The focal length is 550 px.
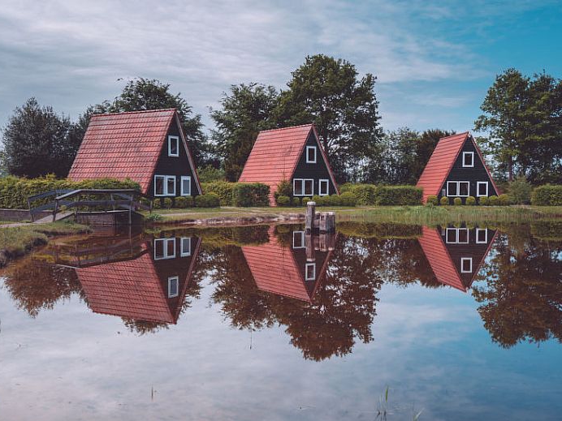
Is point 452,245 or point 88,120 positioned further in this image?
point 88,120

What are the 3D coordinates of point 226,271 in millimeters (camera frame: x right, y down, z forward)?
(-1384, 1537, 13858)

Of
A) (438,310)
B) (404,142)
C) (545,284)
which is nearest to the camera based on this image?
(438,310)

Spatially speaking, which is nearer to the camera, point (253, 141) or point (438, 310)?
point (438, 310)

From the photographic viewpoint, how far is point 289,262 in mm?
15227

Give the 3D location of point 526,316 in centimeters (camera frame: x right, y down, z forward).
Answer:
(418, 181, 935)

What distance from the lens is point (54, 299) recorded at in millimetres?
10528

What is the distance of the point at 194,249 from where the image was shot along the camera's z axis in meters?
17.8

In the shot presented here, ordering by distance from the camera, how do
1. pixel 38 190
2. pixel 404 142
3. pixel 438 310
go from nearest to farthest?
pixel 438 310
pixel 38 190
pixel 404 142

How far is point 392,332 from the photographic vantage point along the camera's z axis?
8642 millimetres

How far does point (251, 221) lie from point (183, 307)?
21062 mm

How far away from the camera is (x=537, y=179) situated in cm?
5949

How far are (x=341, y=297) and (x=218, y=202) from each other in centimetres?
2941

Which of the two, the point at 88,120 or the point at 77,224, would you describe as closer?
the point at 77,224

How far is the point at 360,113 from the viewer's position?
5654 centimetres

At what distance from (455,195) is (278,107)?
19.7m

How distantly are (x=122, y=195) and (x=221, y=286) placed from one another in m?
16.1

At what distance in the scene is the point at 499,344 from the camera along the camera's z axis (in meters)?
7.96

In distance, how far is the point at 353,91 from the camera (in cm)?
5669

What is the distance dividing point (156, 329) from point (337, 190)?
39.5 m

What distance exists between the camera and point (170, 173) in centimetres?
3865

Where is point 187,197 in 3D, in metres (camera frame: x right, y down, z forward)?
(-6.57, -0.91, 38.46)

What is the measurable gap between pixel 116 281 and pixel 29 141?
40.1 metres
